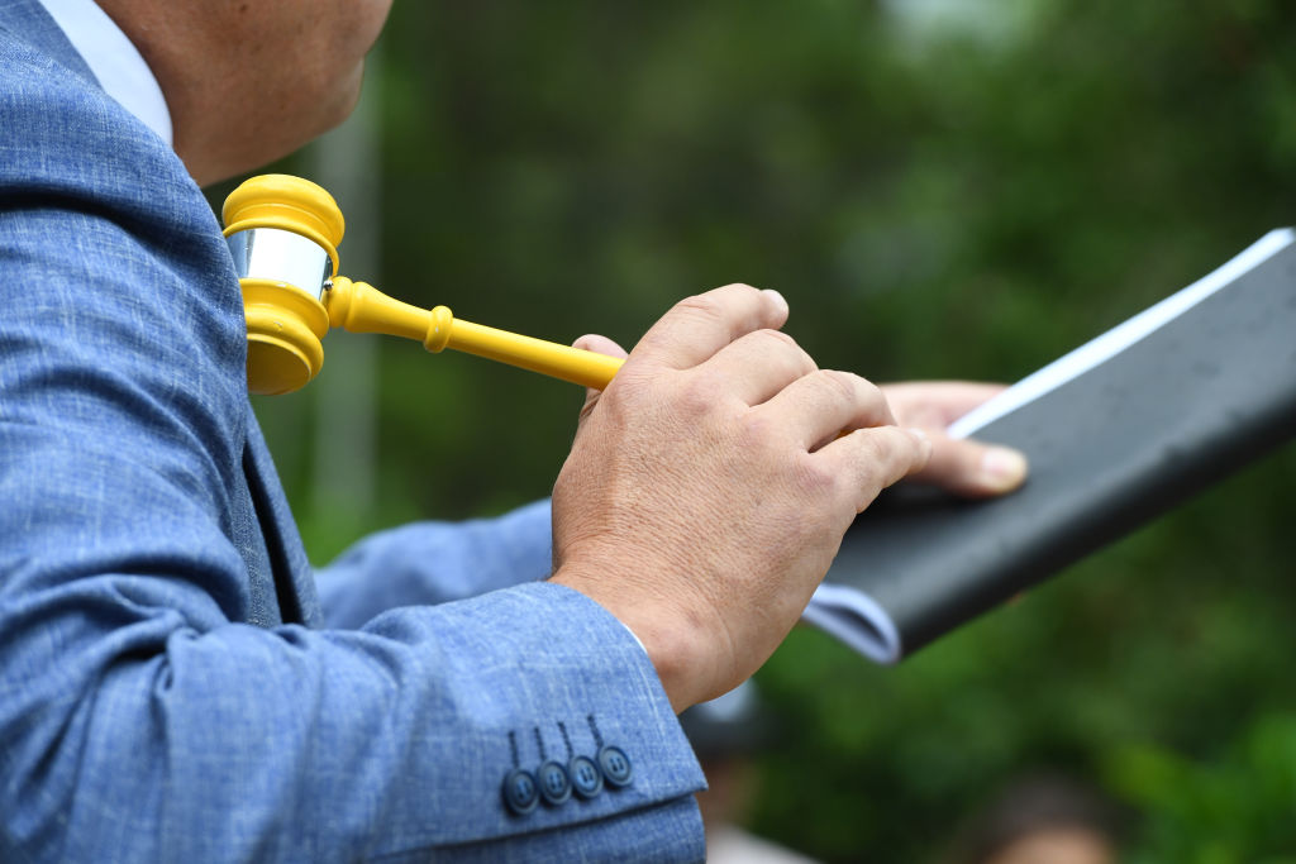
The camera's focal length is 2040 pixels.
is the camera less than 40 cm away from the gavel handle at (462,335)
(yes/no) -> no
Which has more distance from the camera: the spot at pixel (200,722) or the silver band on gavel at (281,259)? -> The silver band on gavel at (281,259) is farther.
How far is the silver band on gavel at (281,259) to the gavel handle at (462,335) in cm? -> My estimate is 9 cm.
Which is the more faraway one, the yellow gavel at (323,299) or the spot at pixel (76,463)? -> The yellow gavel at (323,299), by depth.
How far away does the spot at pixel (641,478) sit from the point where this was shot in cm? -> About 72 cm from the camera.
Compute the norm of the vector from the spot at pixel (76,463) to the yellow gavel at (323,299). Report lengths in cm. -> About 17 cm apart.
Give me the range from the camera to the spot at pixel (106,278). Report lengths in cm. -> Depth: 66 cm.
